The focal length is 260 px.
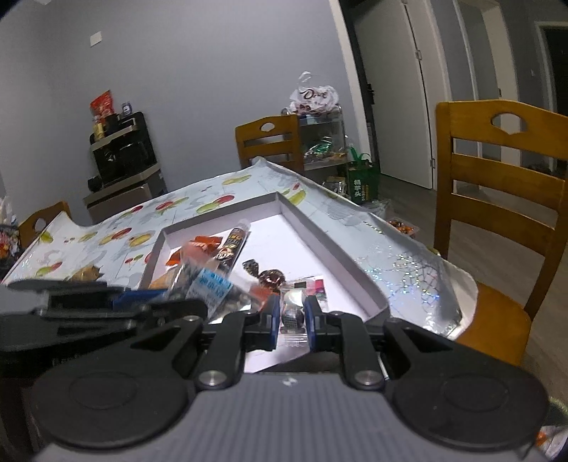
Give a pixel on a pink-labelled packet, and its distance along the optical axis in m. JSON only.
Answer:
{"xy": [316, 287], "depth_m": 0.236}

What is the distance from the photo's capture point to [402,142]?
242.5 centimetres

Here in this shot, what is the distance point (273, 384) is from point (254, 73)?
1.679 meters

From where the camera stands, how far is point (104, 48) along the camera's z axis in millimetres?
1048

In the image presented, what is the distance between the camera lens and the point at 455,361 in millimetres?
55

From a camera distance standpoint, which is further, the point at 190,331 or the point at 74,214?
the point at 74,214

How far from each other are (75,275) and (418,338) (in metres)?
0.492

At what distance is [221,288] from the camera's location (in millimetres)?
181

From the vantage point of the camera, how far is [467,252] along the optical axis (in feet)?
4.368

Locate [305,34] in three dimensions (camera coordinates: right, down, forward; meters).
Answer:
(0.100, -1.289, 1.314)

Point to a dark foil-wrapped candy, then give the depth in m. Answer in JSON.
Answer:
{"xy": [266, 275], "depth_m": 0.246}

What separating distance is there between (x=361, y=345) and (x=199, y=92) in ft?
5.434

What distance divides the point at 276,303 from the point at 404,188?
267.7 centimetres

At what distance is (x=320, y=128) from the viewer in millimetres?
1492

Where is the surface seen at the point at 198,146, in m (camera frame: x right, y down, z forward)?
(-0.557, -0.555, 1.480)

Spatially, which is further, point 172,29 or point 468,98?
point 468,98

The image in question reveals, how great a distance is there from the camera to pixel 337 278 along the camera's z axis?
0.241 m

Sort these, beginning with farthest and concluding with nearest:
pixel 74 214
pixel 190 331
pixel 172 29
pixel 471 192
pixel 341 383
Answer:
pixel 471 192, pixel 74 214, pixel 172 29, pixel 190 331, pixel 341 383

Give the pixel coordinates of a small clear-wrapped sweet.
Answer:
(293, 313)

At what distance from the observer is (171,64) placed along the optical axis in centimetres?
123.1
